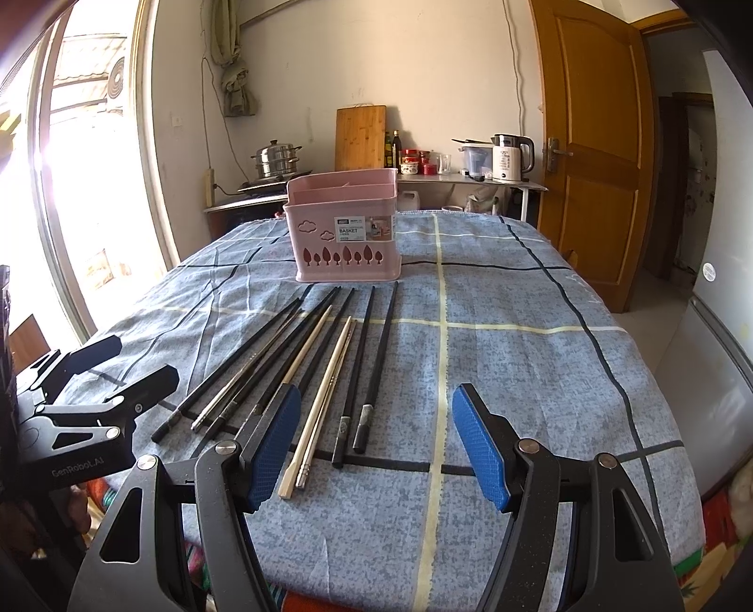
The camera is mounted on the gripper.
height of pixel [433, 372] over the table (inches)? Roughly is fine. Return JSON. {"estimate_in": 0}
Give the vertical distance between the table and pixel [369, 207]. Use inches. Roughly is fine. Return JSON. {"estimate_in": 4}
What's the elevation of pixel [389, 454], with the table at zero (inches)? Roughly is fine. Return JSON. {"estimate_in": 0}
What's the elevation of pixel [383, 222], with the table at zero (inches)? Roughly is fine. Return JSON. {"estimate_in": 3}
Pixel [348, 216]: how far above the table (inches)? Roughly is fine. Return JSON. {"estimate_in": 3}
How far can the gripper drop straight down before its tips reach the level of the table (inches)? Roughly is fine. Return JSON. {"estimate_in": 3}
